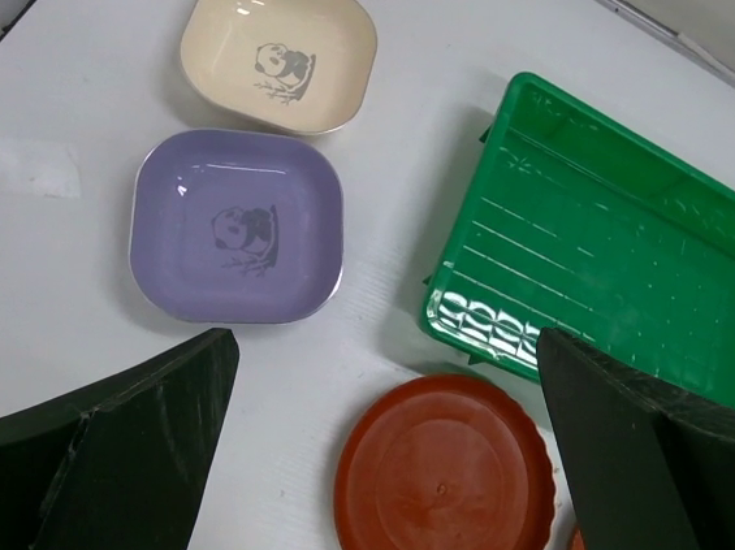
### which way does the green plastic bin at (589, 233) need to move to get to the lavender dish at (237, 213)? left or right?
left

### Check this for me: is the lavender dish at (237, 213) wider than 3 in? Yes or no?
yes

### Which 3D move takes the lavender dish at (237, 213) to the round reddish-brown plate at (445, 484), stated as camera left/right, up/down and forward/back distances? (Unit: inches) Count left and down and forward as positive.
[-6.3, 8.1, -0.2]

